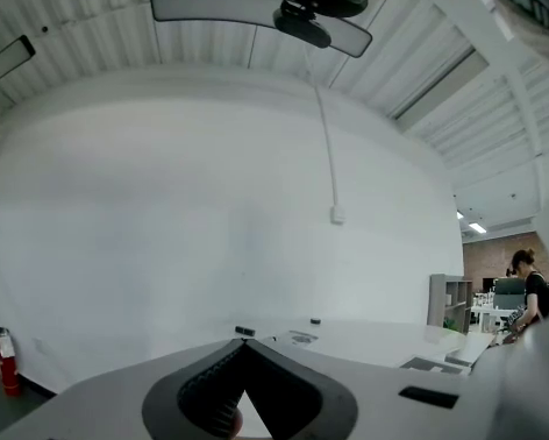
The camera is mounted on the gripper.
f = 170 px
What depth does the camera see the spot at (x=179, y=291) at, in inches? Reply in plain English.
About 26.1 inches from the camera.
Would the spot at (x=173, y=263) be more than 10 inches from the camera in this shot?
yes
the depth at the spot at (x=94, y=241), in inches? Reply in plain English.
It's 23.1 inches away.
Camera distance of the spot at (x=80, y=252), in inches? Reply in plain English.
It's about 21.5 inches away.
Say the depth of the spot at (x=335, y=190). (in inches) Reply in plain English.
Around 42.2 inches.
